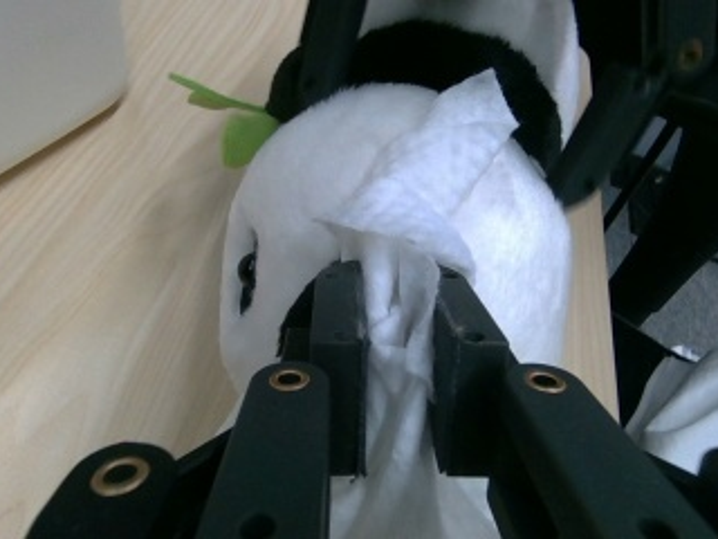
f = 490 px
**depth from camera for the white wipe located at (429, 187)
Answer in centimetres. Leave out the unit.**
9.5

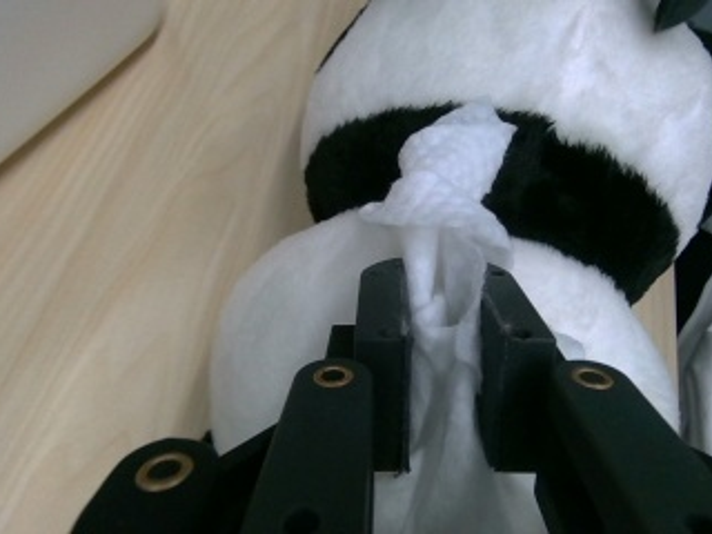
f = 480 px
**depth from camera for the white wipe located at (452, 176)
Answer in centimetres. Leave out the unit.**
10.3

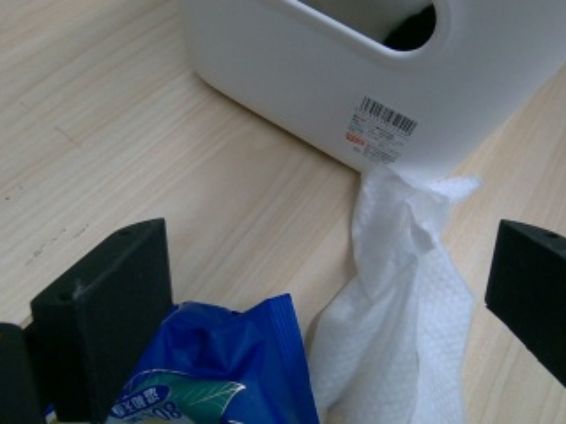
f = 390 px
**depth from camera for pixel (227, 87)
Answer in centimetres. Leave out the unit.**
21.3

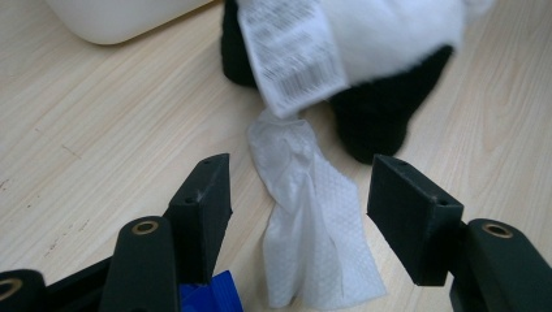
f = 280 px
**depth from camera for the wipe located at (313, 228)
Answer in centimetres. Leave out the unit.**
17.8

